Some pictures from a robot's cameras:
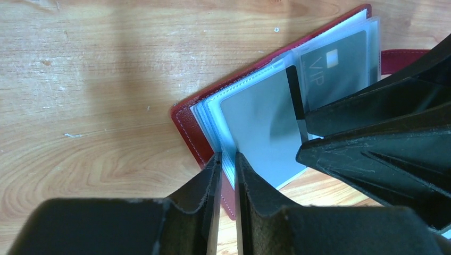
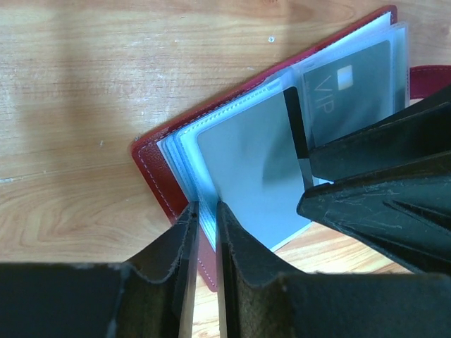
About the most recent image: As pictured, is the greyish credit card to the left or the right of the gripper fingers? right
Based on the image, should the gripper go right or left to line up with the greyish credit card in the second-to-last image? right
